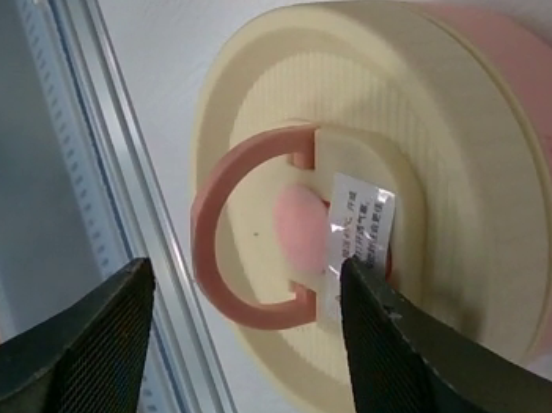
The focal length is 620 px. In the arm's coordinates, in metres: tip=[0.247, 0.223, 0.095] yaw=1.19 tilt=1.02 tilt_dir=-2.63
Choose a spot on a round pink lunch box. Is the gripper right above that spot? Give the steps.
Round pink lunch box: pixel (551, 167)
Spot straight below the gripper: (305, 250)
Offset right in the picture: about 0.049 m
Offset up in the picture: about 0.030 m
Picture right, in the arm's axes = (cos(yaw), sin(yaw)) = (cos(1.19), sin(1.19)) = (0.372, 0.928)
Picture up, in the arm's axes = (-sin(yaw), cos(yaw)) = (-0.928, 0.372)
Move = offset right * picture right + offset up * picture up = 0.049 * (0.372, 0.928) + 0.030 * (-0.928, 0.372) = (-0.010, 0.057) m
New position = tip + move = (0.247, 0.223) + (-0.010, 0.057) = (0.237, 0.280) m
Length of the move = sqrt((-0.010)^2 + 0.057^2) = 0.058 m
Lined up (within 0.02 m)? 0.058 >= 0.02, so no
